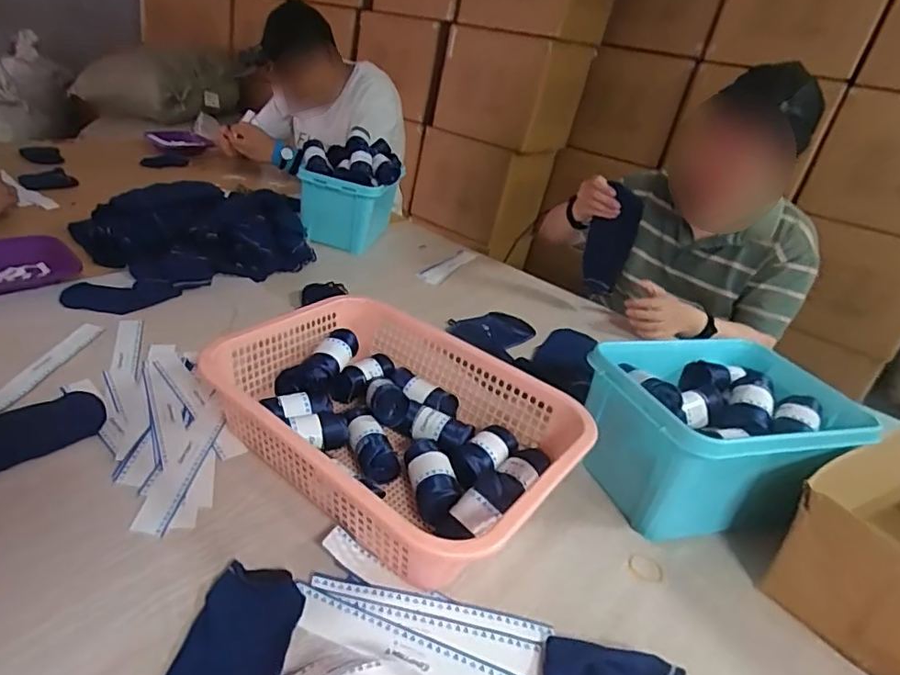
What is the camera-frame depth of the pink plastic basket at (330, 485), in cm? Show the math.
Edge pixels: (239, 332), (498, 551)
Real span parallel to the image plane ≈ 39.4 cm
Span in the image = √((498 − 239)² + (551 − 332)²) = 339 px
Focal length ≈ 570 px
Distance from the camera = focal length × real span / span in the image = 570 × 39.4 / 339 = 66.2 cm
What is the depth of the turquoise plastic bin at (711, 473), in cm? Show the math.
Edge pixels: (596, 439), (879, 439)
Real span parallel to the image plane ≈ 34.6 cm
Span in the image = 879 − 596 = 283 px
Distance from the camera = focal length × real span / span in the image = 570 × 34.6 / 283 = 69.7 cm
